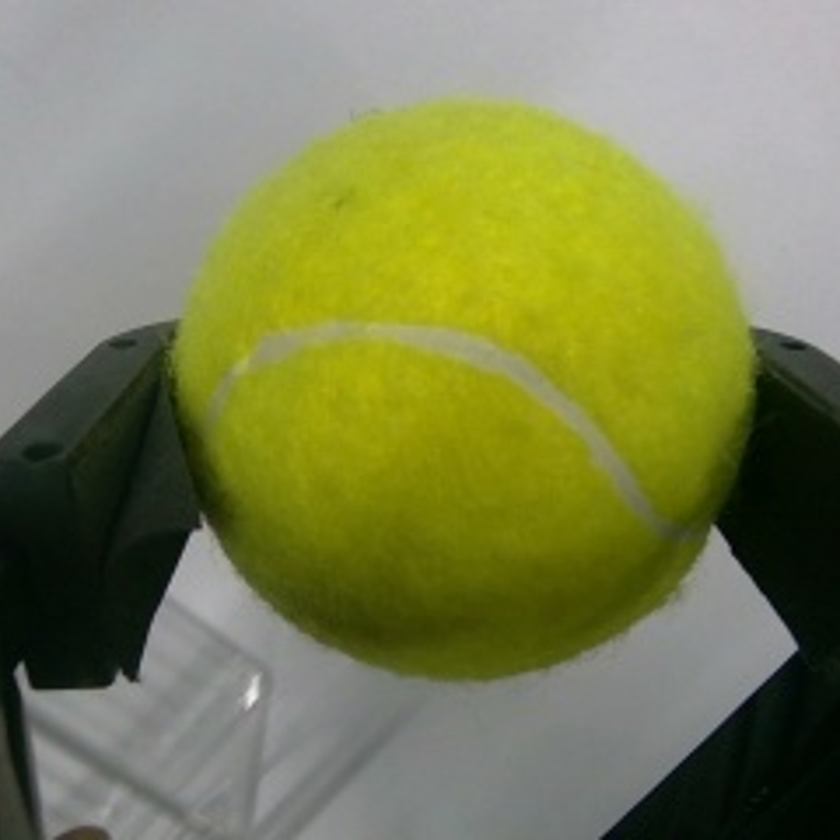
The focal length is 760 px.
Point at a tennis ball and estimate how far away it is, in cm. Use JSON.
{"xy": [460, 355], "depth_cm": 7.5}
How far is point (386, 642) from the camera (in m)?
0.086
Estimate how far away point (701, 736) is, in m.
0.249
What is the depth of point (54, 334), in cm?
20.2
